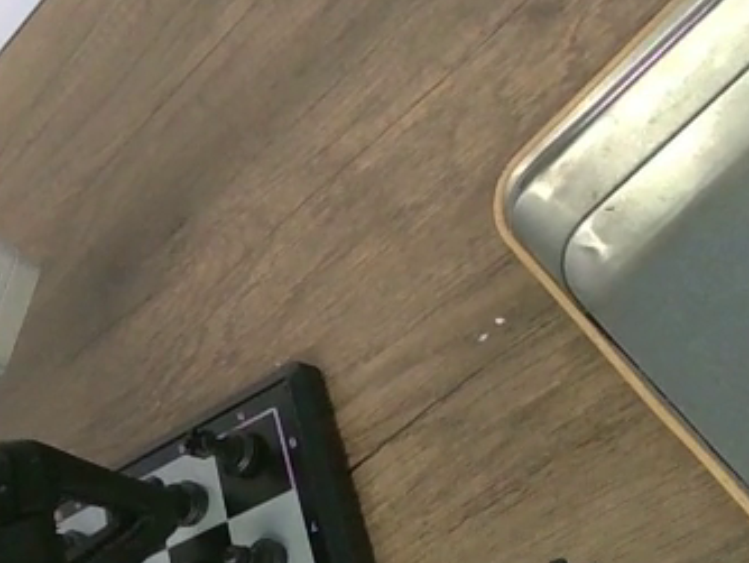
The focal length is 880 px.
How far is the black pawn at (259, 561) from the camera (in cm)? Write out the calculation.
Real size ~ 2.2 cm
Edge pixels: (223, 561), (285, 561)
Size in the image = 285 - 223 = 62 px
Depth = focal length * real size / size in the image = 880 * 2.2 / 62 = 31.2 cm
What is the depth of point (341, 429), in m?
0.328
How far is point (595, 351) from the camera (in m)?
0.275
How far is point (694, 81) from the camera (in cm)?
25.4
